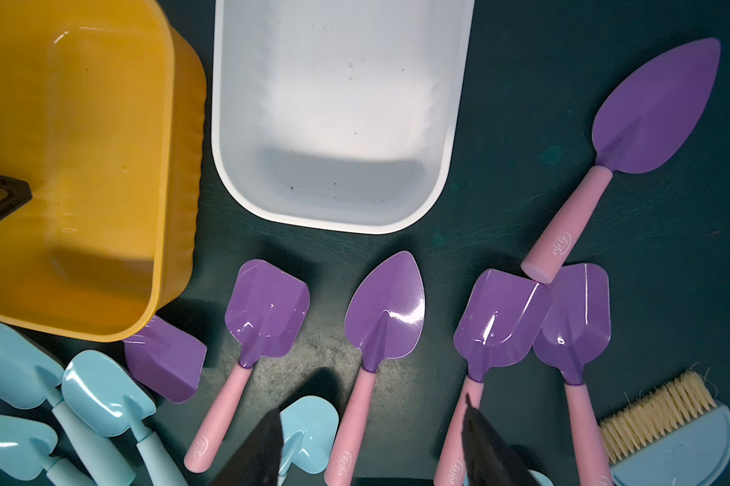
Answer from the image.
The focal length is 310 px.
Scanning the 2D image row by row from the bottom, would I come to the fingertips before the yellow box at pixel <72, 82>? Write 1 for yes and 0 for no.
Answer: 1
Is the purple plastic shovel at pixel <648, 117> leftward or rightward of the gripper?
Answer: right
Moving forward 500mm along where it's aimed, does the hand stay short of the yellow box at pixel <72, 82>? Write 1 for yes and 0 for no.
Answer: 0
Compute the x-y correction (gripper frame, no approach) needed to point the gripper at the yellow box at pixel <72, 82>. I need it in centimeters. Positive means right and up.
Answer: [-25.9, 9.7]
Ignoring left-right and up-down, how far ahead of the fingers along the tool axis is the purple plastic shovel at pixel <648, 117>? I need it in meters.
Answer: 0.214
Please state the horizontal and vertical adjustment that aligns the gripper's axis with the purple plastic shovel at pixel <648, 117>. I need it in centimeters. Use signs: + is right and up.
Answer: [22.9, 7.3]
